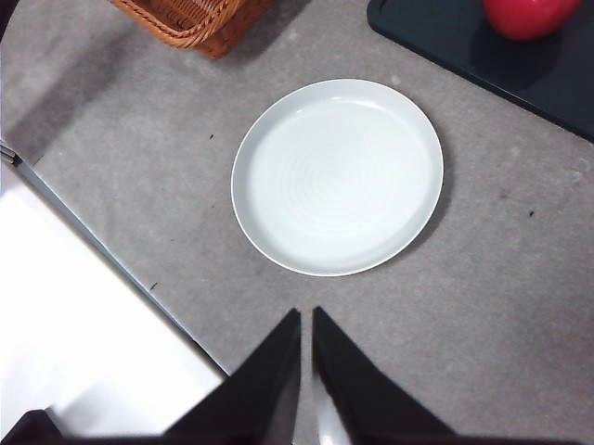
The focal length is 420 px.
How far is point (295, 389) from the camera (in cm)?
10.5
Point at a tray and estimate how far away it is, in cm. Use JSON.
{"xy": [464, 47], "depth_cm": 38.4}
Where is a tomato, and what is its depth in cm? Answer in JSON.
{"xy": [529, 15], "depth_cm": 32.9}
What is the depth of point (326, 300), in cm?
34.7
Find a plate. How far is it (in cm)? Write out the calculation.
Location: (336, 177)
Edge pixels: (231, 177), (443, 177)
Size in the image = 443 − 231 = 212 px
True size ≈ 18.6 cm
Distance = focal length × true size / size in the image = 420 × 18.6 / 212 = 36.8 cm
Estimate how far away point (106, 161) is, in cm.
45.0
